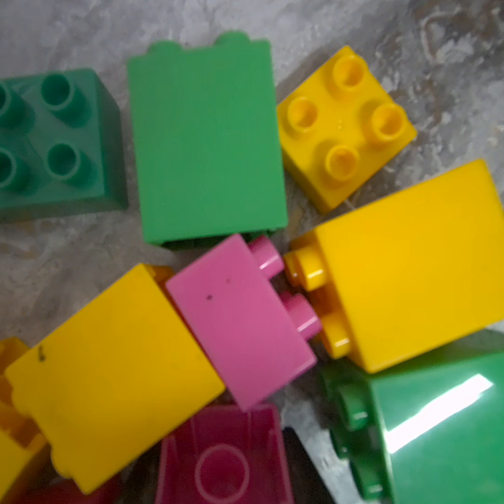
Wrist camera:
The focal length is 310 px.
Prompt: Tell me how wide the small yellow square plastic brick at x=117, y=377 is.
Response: 0.039 metres.

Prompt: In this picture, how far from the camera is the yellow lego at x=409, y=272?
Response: 0.066 metres.

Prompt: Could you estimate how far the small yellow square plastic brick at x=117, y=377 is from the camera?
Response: 0.069 metres.

